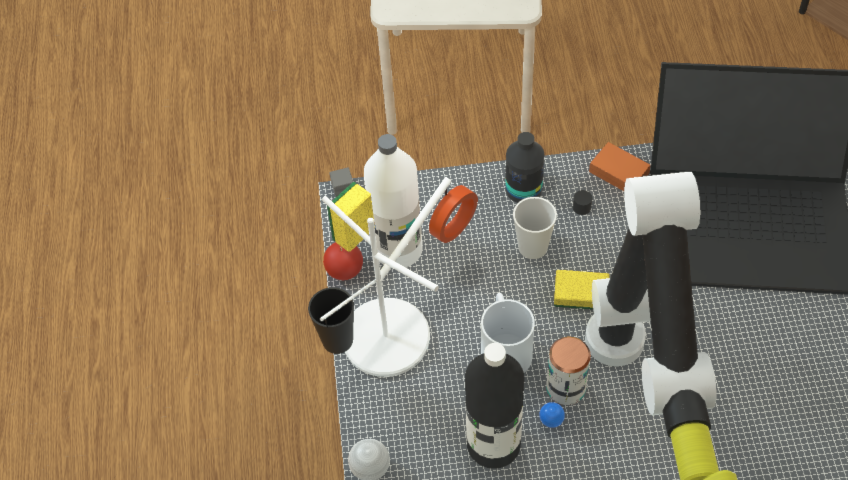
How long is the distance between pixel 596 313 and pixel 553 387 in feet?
0.458

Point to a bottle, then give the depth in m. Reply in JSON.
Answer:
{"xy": [494, 407], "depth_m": 1.836}

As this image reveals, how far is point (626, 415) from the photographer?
6.769 feet

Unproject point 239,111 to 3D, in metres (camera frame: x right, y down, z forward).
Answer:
(-0.537, -0.374, 3.648)

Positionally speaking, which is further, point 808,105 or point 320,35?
point 320,35

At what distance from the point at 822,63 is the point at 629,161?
1.599 meters

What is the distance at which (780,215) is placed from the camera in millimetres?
2254

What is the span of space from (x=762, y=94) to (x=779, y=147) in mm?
110

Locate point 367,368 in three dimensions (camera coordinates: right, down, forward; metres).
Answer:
(-0.095, 0.217, 2.115)

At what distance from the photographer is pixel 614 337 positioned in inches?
81.57

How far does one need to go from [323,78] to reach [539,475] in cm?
195.9

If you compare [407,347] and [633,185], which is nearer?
[633,185]

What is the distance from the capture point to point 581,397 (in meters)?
2.071

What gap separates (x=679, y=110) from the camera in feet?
7.396

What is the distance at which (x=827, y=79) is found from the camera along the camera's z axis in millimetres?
2199

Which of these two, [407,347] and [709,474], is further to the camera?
[407,347]

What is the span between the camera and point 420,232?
7.231 feet

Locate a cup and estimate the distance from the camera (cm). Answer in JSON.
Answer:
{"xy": [534, 226], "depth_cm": 224.6}

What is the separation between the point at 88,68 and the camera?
3766mm
